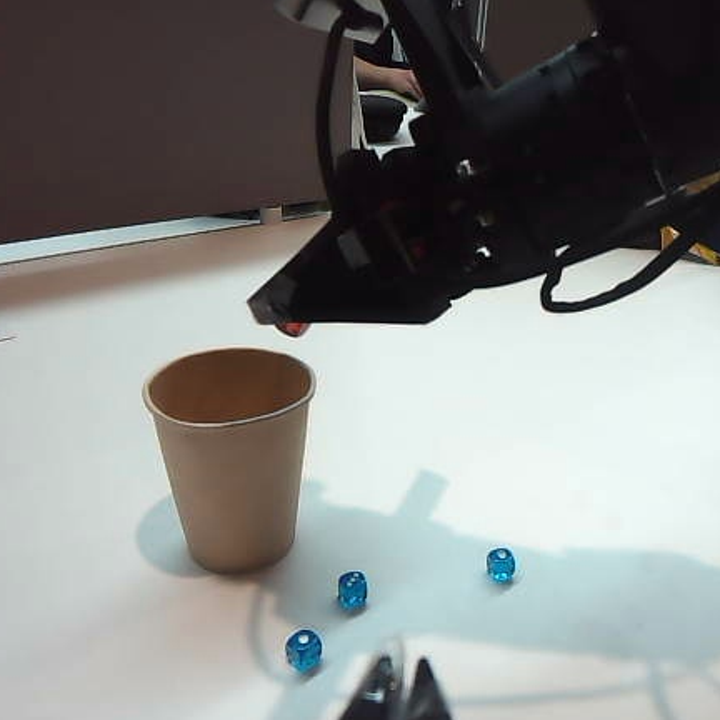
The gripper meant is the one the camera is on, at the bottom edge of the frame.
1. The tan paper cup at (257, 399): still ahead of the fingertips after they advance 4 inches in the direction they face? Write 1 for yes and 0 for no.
1
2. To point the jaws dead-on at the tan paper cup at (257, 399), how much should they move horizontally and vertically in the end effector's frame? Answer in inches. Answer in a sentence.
It's 4.2 inches to the left and 4.6 inches down in the gripper's frame.
